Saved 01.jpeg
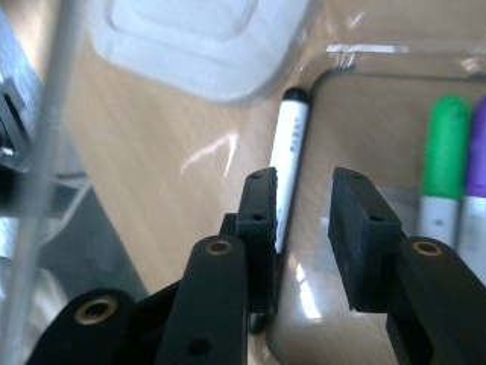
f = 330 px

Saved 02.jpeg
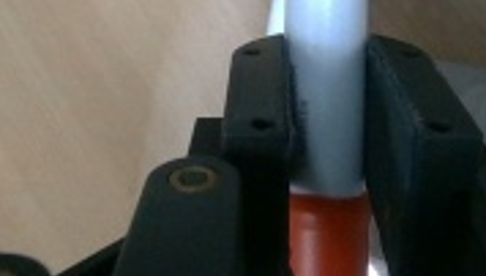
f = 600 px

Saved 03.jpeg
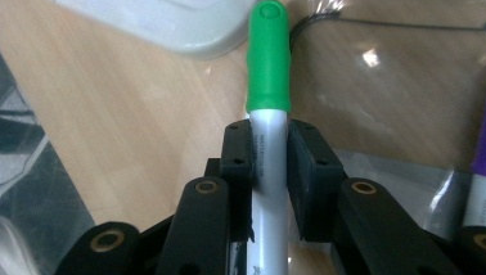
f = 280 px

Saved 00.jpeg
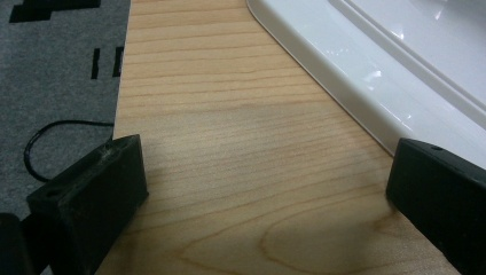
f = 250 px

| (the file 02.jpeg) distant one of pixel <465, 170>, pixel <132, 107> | pixel <132, 107> |
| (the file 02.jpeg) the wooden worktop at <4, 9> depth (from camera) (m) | 0.18 |
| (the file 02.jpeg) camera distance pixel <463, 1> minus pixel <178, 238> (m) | 0.07 |
